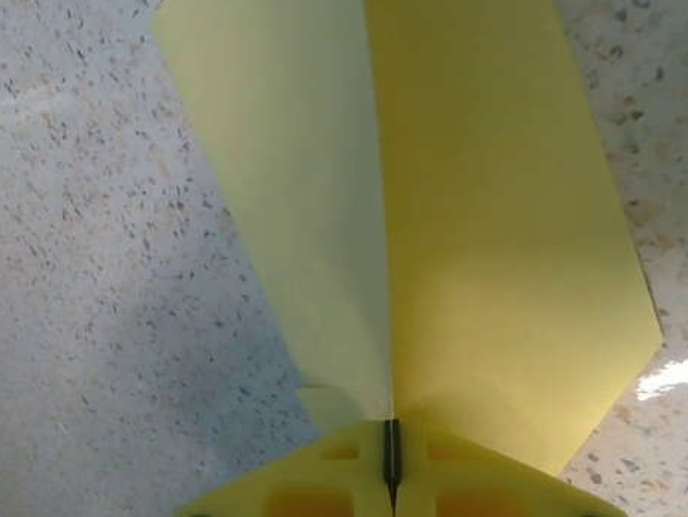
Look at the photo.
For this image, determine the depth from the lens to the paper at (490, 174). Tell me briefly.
105 millimeters or so.
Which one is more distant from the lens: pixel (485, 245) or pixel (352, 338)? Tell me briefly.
Pixel (352, 338), by depth.
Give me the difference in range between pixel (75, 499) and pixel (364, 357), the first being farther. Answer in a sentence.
My estimate is 245 millimeters.
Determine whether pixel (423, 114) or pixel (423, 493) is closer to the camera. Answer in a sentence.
The closer one is pixel (423, 493).
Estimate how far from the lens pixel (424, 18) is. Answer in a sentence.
It's roughly 99 millimeters from the lens.
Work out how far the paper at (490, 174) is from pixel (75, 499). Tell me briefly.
395 millimeters or so.
